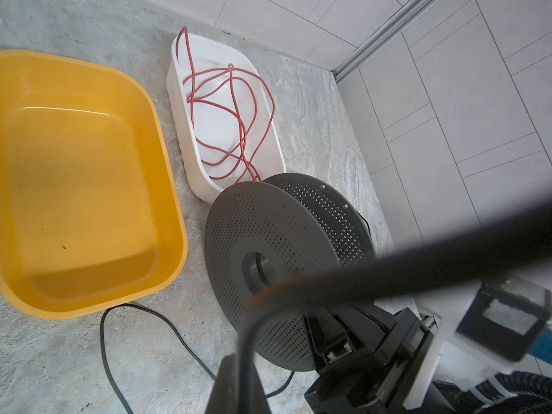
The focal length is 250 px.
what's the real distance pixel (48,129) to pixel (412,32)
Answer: Around 853 mm, point to point.
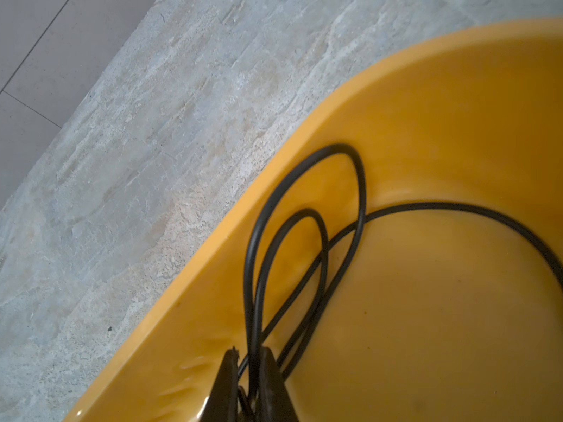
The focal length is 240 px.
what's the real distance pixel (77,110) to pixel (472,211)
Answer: Around 367 mm, point to point.
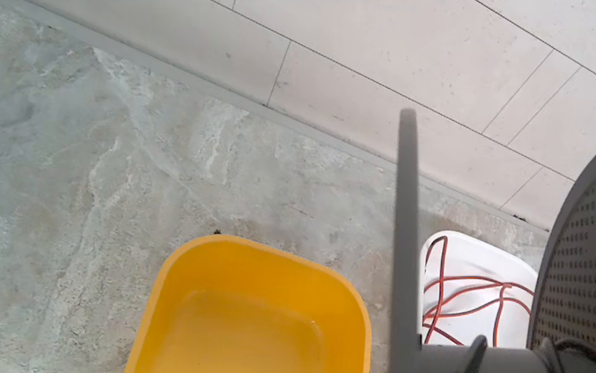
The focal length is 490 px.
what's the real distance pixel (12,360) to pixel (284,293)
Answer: Around 191 mm, point to point.
